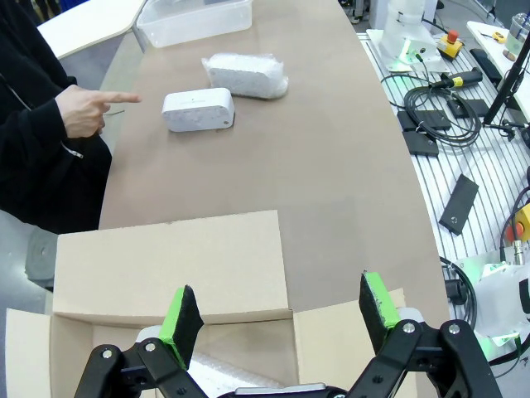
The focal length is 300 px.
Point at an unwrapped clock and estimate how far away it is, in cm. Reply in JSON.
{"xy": [199, 110], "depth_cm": 53.1}
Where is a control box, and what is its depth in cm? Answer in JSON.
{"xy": [450, 46], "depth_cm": 77.5}
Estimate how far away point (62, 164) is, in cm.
57.4
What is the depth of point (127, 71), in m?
2.242
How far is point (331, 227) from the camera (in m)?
0.470
